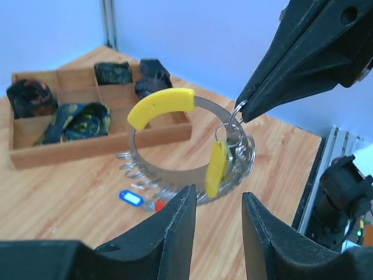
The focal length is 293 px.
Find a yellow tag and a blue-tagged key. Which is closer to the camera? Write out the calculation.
Yellow tag: pixel (215, 168), depth ≈ 18.9 cm
Blue-tagged key: pixel (130, 197), depth ≈ 53.8 cm
Compare the depths: 18.9 < 53.8
Closer: yellow tag
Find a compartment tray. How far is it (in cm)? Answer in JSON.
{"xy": [87, 151], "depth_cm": 57.3}
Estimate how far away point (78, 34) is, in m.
0.81
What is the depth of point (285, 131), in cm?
75.1
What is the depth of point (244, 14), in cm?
71.1
